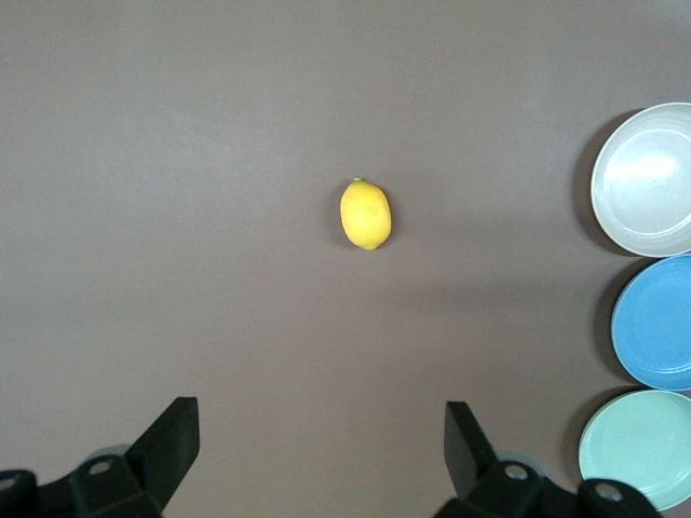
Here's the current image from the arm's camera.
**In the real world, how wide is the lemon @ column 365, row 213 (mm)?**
approximately 60 millimetres

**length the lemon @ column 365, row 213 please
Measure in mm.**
approximately 85 millimetres

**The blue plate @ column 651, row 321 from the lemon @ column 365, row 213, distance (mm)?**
approximately 436 millimetres

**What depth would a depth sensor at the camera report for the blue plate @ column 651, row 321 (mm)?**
approximately 583 millimetres

